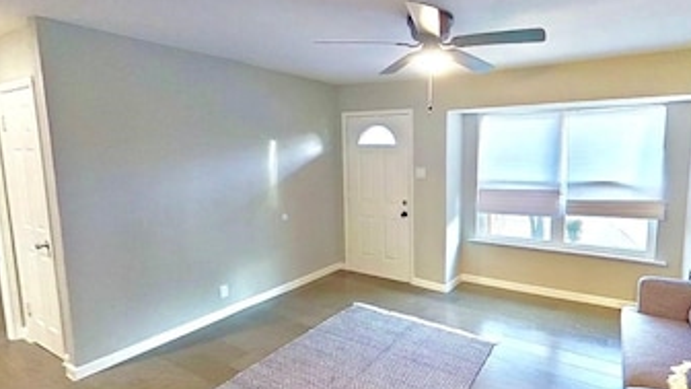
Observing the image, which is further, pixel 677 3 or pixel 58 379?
pixel 58 379

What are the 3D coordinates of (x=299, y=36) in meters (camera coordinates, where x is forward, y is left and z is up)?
(2.94, 0.26, 1.14)

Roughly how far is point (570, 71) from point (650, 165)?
119 centimetres

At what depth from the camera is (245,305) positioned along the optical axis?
4.23 meters

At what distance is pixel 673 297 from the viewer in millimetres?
2339

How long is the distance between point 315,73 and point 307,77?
0.30 m

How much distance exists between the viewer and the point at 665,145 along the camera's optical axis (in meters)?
3.09

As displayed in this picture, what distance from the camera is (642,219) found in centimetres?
326

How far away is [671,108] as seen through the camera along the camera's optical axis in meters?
3.01

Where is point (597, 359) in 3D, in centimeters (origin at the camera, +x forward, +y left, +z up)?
(266, -193, -125)

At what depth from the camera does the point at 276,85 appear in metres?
4.34

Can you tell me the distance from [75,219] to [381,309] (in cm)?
249

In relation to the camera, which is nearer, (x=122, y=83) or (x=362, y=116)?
(x=122, y=83)

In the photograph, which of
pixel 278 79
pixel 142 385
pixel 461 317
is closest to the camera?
pixel 142 385

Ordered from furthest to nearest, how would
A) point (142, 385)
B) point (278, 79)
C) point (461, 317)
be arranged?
point (278, 79) → point (461, 317) → point (142, 385)

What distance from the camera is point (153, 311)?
3.57 metres

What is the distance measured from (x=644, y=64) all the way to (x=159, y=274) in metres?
4.36

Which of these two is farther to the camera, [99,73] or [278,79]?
[278,79]

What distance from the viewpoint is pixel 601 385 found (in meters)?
2.36

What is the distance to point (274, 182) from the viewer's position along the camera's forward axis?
4425mm

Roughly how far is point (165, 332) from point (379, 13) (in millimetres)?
3039

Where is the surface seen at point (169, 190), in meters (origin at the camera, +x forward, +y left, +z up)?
(3.61, 1.33, 0.04)

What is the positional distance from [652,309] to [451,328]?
5.22ft
